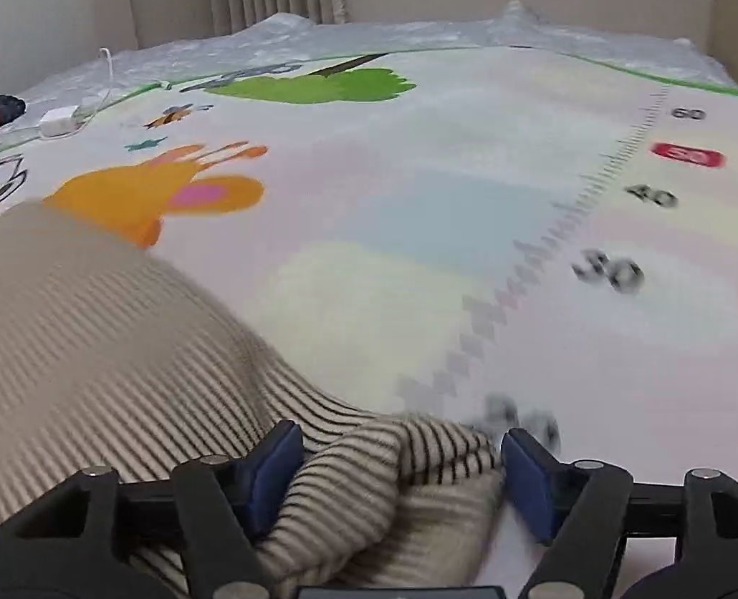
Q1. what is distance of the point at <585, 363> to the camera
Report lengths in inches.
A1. It's 7.1 in away.

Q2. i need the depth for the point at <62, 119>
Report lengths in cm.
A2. It's 61.4 cm away.

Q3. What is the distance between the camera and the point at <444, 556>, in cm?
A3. It's about 11.0 cm away.

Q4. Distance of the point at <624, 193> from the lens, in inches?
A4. It's about 11.1 in away.

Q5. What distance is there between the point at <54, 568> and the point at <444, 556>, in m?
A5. Approximately 0.084 m.

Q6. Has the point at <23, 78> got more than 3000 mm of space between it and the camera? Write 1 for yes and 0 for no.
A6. 0

